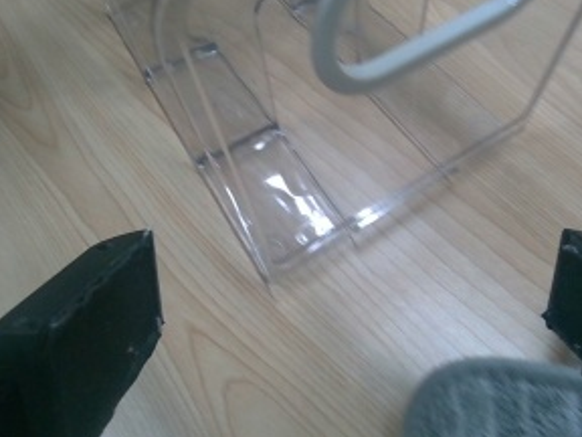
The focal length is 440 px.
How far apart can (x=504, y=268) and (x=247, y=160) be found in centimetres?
13.4

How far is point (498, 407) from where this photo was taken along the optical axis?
5.36 inches

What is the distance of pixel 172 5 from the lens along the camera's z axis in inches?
11.93

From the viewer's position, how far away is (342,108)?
0.239 m

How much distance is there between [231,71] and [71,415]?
0.760 feet

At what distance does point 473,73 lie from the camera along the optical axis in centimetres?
23.8

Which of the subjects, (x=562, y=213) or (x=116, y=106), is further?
(x=116, y=106)

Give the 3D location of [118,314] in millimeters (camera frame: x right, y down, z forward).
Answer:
(-29, 16, 76)

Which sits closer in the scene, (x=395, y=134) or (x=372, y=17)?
(x=395, y=134)

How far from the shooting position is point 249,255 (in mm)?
205

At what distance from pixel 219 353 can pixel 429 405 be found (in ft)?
0.290

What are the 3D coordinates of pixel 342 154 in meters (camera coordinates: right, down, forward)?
(0.027, -0.033, 0.225)

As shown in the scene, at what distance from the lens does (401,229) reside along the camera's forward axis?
0.200 meters

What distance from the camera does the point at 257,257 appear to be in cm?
20.4

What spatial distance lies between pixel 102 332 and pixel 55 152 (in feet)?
0.707

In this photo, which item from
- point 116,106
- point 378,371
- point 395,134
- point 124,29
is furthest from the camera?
point 124,29

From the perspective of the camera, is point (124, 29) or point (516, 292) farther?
point (124, 29)

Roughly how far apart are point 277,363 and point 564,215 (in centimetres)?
14.4

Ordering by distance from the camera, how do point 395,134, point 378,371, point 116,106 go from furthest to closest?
point 116,106 → point 395,134 → point 378,371

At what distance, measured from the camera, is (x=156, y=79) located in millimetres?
270

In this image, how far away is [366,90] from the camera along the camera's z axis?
0.795 feet

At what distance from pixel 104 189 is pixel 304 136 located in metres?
0.109

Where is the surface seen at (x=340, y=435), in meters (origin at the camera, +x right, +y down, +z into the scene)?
(0.019, 0.082, 0.164)
